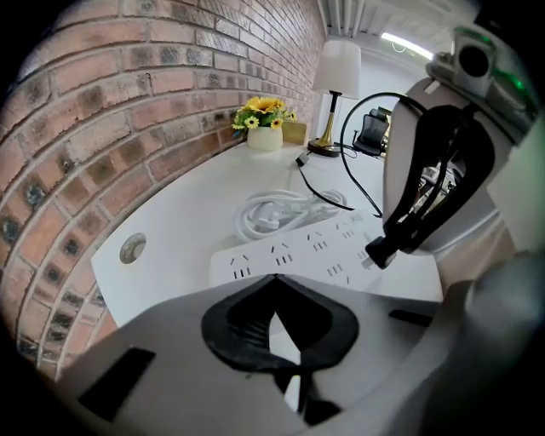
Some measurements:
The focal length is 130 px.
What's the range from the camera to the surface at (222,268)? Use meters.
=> Its depth is about 0.125 meters.
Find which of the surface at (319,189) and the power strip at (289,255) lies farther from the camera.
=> The surface at (319,189) is further away.
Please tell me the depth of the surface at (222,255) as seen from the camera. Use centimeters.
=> Somewhere near 12.5 centimeters.
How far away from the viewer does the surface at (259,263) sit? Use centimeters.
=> Depth: 12.0 centimeters.
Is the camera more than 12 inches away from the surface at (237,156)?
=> Yes.
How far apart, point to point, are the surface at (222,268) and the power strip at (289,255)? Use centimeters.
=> Around 7.3 centimeters.
